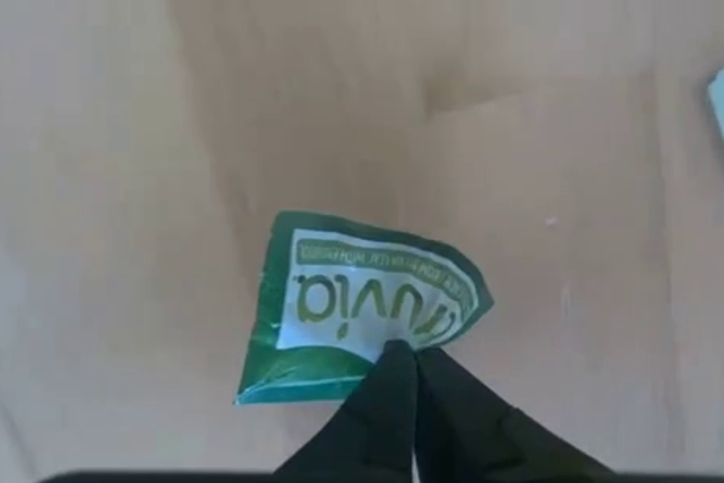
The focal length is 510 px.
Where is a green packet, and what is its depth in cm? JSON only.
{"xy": [366, 284], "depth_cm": 11.0}
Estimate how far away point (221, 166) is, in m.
0.109
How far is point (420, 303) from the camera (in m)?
0.111
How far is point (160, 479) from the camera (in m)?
0.034
